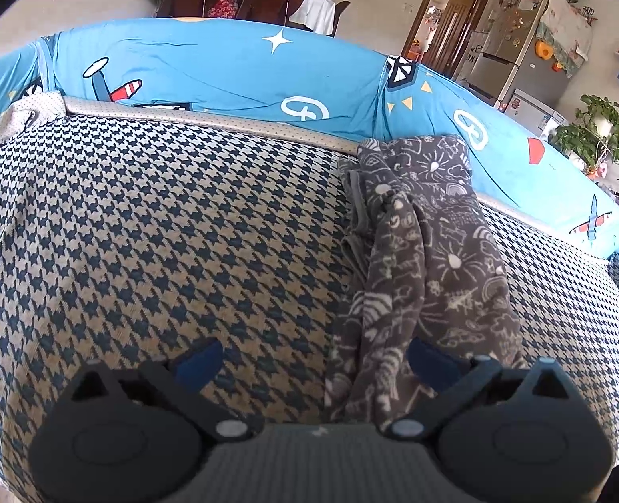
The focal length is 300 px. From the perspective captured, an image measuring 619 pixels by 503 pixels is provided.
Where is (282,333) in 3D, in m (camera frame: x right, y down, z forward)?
(-0.021, 0.063, 0.224)

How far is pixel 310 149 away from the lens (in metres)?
0.439

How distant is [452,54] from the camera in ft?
10.521

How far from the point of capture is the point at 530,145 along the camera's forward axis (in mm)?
458

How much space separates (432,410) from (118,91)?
62.4 cm

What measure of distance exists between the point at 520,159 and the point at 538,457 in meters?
0.622

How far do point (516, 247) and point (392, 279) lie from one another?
34.1 centimetres

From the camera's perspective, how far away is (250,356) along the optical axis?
8.03 inches

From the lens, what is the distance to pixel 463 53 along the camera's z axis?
2436 millimetres

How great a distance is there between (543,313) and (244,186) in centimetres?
44.4

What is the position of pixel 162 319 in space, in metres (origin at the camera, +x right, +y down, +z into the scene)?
(-0.114, 0.050, 0.205)

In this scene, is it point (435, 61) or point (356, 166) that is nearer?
point (356, 166)

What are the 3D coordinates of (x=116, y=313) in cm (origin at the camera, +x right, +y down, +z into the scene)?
(-15.1, 4.5, 19.4)

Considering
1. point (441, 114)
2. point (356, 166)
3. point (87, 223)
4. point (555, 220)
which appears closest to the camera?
point (87, 223)

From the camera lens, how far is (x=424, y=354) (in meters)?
0.123

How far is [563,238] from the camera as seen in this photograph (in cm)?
52.0

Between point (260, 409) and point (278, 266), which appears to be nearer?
point (260, 409)

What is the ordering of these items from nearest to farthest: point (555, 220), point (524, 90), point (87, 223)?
point (87, 223)
point (555, 220)
point (524, 90)

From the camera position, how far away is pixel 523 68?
1.520m

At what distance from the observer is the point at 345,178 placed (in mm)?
357

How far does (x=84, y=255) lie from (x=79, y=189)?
11.4 cm

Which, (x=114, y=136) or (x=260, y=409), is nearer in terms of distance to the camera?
(x=260, y=409)

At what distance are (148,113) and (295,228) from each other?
1.094ft
